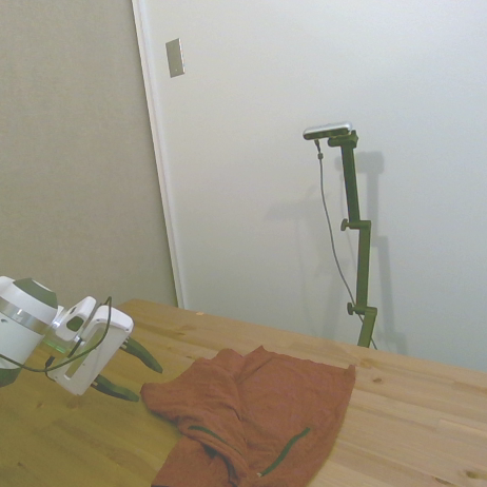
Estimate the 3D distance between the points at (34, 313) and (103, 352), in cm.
17.5
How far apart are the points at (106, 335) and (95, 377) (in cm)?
10.7
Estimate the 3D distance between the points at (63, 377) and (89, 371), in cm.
5.4
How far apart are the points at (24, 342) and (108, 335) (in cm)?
15.7
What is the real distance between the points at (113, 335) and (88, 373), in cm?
10.3
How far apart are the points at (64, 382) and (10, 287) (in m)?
0.247
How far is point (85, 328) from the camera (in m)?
0.750
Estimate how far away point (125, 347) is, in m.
0.782
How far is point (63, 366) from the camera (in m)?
0.794
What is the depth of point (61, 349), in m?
0.749
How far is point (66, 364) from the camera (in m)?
0.792
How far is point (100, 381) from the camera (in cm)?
81.2
